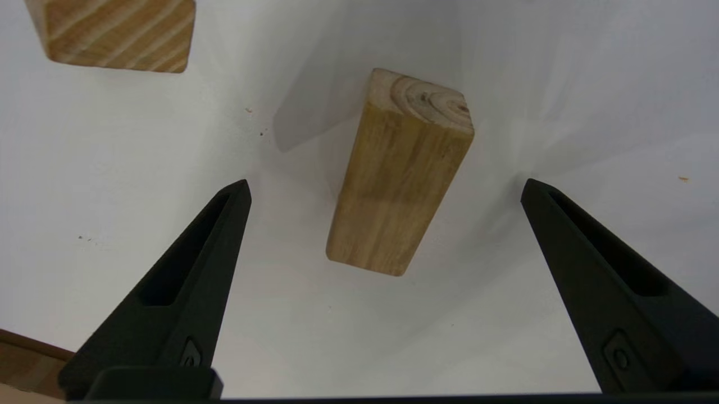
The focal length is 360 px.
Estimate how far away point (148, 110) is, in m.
0.133
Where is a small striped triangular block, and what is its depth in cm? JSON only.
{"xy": [117, 33], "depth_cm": 10.1}
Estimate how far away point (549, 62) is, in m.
0.110
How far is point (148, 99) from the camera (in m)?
0.130
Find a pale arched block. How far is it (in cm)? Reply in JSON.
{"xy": [401, 174], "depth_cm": 10.2}
